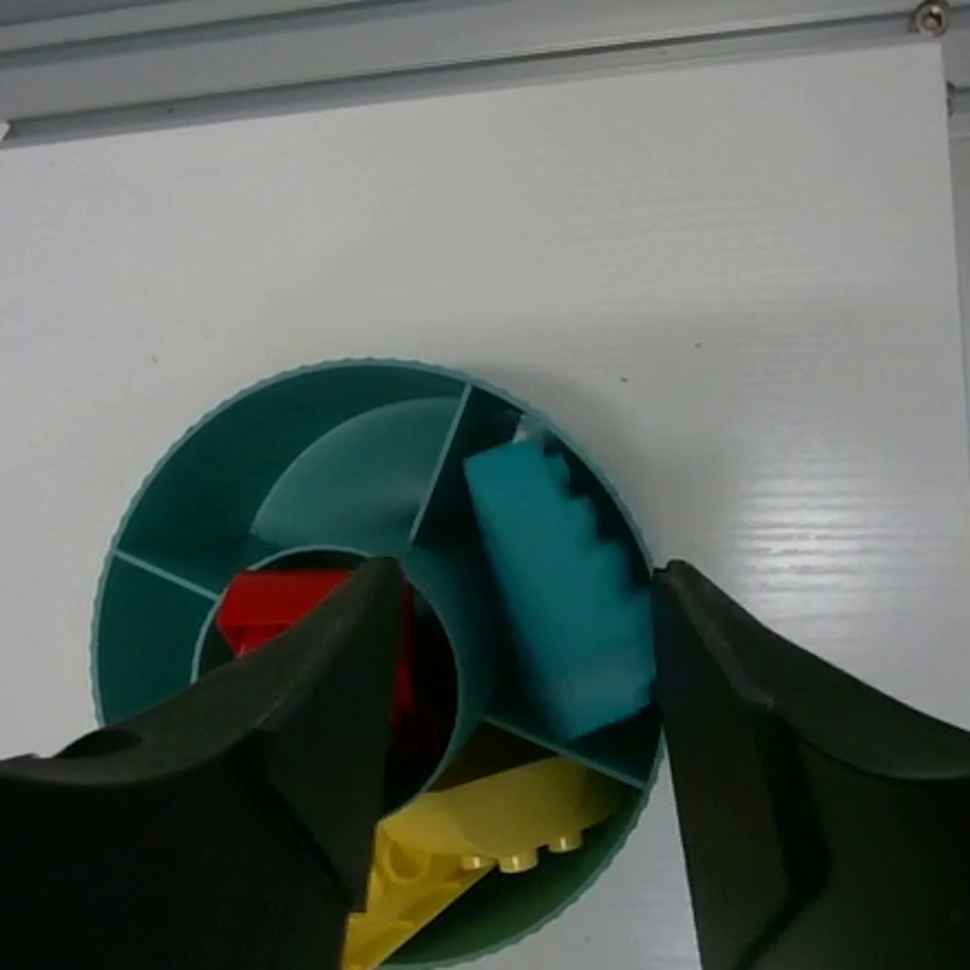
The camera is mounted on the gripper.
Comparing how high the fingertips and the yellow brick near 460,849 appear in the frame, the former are higher.
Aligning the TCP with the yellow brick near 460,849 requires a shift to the left.
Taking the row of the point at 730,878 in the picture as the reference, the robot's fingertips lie above it.
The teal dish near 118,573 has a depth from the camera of 22.4 cm.
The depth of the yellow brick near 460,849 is 19.8 cm.
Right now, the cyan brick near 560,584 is 3.8 cm from the gripper tips.
